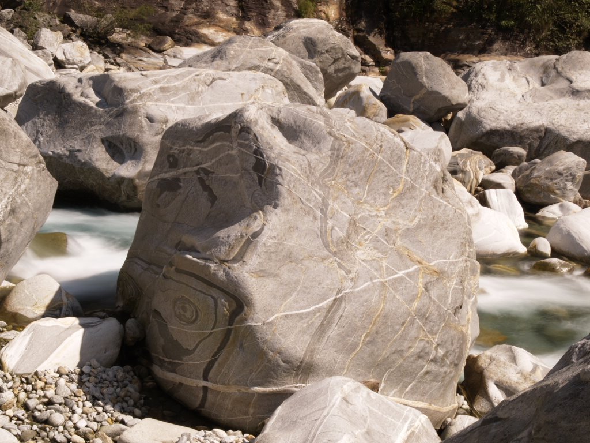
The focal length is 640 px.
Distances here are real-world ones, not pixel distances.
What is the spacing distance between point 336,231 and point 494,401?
5.28 ft

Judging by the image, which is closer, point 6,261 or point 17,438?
point 17,438

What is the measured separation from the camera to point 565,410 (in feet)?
5.11

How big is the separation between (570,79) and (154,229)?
10.9 metres

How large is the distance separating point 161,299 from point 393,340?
54.0 inches

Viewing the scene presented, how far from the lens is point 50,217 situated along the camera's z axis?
695 cm

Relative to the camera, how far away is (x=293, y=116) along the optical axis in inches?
149

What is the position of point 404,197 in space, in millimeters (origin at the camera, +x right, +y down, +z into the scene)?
(674, -148, 3943)

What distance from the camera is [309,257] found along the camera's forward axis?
137 inches

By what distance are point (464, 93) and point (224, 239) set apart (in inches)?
388

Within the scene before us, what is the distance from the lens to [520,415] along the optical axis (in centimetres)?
178

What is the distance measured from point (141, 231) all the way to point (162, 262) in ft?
1.33

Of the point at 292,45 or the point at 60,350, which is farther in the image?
the point at 292,45

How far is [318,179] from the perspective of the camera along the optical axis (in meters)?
3.65

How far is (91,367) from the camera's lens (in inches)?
147

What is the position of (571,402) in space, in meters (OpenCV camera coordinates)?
(0.68, 0.44, 1.56)

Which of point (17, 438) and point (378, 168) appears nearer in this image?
point (17, 438)

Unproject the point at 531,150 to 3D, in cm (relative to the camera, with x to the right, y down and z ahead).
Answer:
(446, -134, 1204)

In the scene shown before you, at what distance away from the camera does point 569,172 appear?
9.72 meters

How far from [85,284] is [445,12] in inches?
740

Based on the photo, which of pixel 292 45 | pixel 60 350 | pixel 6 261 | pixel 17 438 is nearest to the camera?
pixel 17 438

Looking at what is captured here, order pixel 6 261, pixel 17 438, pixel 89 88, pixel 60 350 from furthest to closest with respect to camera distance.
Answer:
pixel 89 88
pixel 6 261
pixel 60 350
pixel 17 438

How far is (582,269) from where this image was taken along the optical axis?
735cm
